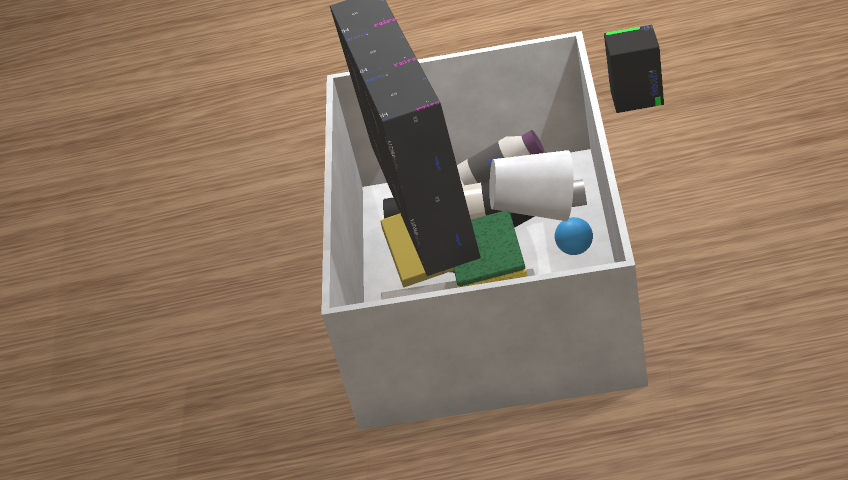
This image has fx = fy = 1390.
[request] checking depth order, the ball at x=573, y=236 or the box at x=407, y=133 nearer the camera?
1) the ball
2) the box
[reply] 2
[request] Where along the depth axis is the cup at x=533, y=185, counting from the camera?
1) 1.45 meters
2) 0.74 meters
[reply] 1
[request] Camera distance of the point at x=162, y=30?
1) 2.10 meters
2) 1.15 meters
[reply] 1
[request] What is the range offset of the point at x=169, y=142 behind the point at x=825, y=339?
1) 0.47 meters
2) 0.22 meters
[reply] 1
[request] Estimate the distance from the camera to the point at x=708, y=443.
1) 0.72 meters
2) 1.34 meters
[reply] 2
